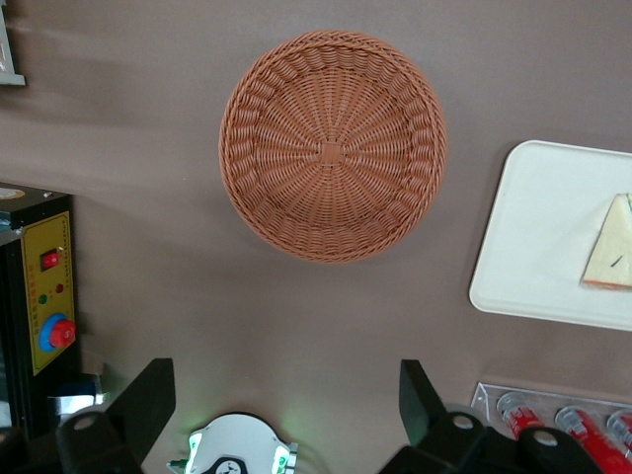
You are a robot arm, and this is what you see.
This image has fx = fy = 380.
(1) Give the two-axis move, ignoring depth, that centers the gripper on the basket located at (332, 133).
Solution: 1.3 inches right, then 5.4 inches up
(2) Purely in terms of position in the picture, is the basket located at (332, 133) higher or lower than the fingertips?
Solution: higher
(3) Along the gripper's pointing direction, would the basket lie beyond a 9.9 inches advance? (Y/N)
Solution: Y
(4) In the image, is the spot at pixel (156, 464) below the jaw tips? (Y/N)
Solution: Y
